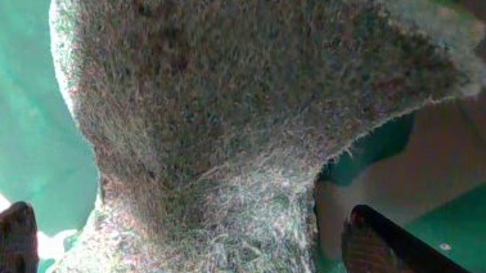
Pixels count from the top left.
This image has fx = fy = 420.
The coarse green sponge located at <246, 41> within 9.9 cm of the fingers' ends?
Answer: yes
